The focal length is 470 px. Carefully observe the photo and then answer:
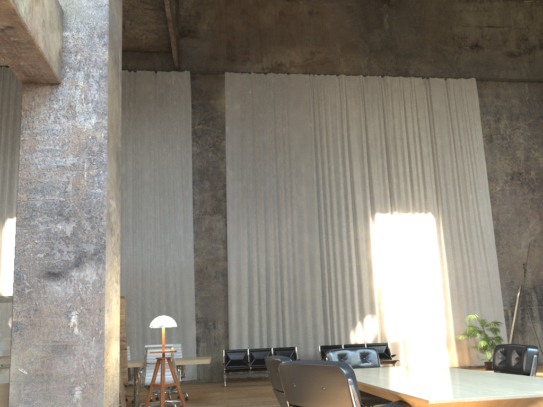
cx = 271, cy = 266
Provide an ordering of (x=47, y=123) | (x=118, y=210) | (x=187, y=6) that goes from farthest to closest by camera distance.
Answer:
1. (x=187, y=6)
2. (x=118, y=210)
3. (x=47, y=123)

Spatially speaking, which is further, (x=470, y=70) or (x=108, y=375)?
(x=470, y=70)

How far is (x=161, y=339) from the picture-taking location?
1199cm

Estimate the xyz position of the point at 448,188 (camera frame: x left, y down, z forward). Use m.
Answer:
(-5.16, -2.26, 13.60)

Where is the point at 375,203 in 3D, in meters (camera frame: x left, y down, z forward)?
(-2.94, -1.80, 13.23)

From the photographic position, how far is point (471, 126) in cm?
1400

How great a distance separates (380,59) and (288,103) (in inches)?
132

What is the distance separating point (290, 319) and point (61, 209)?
907cm

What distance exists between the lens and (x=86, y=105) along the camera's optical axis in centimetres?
409

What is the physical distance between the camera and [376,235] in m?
13.1

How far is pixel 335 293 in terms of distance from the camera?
41.8 feet

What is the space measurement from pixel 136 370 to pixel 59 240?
4411mm

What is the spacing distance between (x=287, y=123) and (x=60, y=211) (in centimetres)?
1039

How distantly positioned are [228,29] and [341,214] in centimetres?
649

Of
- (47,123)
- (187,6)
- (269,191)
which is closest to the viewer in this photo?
(47,123)

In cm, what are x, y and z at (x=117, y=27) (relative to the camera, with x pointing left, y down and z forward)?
(154, -239, 465)

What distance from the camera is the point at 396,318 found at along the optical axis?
12.8 meters

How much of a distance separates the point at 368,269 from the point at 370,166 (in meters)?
3.02

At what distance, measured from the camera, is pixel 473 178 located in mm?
13776

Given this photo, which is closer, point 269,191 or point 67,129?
point 67,129

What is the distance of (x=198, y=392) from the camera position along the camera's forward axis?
32.0 feet

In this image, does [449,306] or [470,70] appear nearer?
[449,306]

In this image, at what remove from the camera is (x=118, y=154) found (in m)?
4.54
